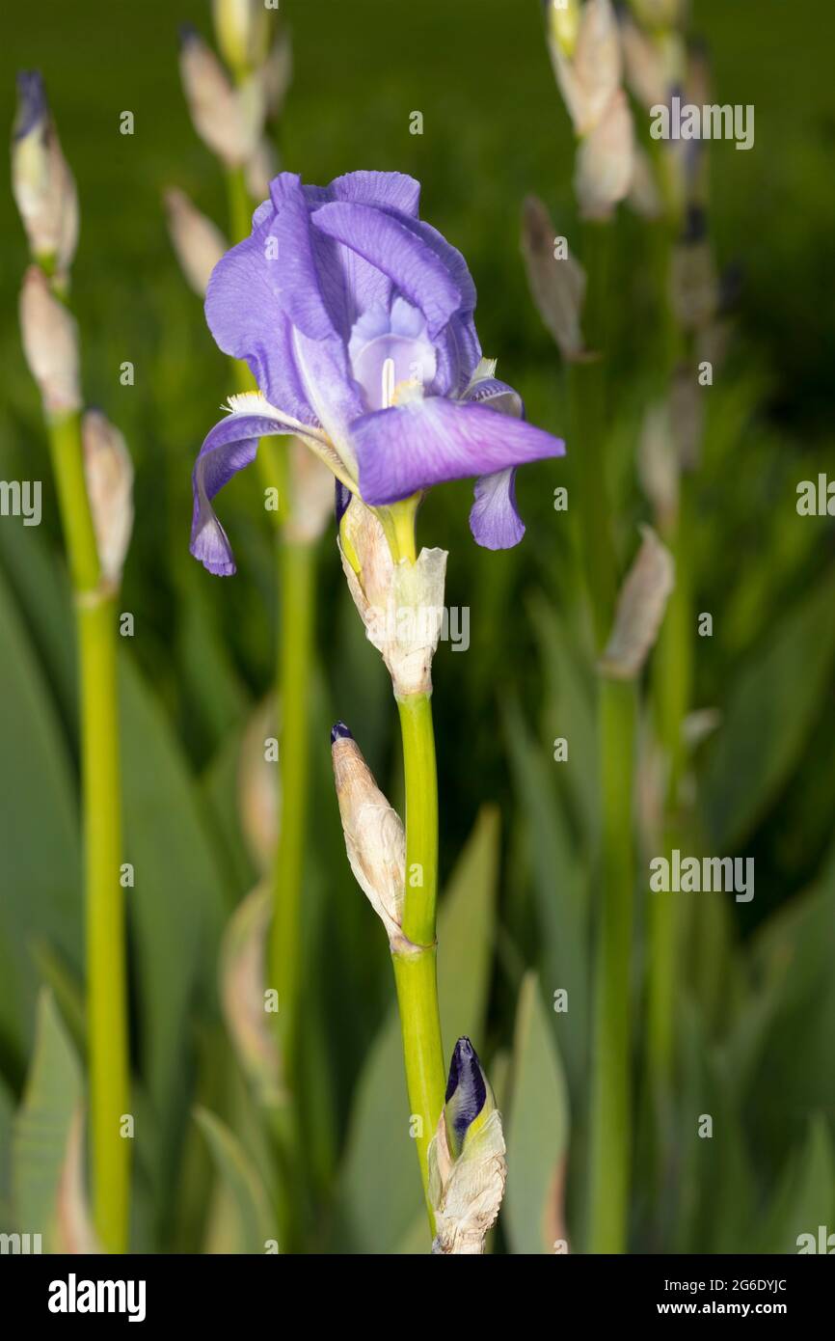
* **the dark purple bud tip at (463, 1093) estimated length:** 2.4 cm
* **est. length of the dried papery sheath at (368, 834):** 4.9 cm
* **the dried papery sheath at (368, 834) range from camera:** 43.0 cm
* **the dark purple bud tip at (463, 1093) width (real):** 0.8 cm
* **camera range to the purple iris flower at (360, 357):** 43.7 cm
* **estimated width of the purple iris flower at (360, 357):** 8.3 cm
